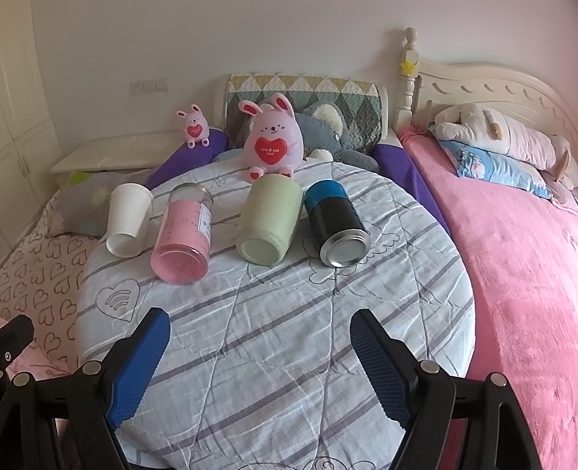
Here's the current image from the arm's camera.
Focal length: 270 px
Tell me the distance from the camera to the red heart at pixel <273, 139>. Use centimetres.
That's 46.8 cm.
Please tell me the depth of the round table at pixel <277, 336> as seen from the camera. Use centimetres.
Somewhere near 26.6 cm.
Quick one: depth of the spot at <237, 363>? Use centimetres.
Depth: 24.1 cm.
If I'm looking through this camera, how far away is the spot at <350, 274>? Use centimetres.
Somewhere near 33.4 cm.
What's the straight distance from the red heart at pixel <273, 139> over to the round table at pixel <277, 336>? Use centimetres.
It's about 34.1 cm.
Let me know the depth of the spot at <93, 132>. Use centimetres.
139.4 cm.
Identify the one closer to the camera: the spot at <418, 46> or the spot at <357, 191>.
Should be the spot at <357, 191>.
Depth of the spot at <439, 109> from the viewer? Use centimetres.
108.8 cm, roughly.
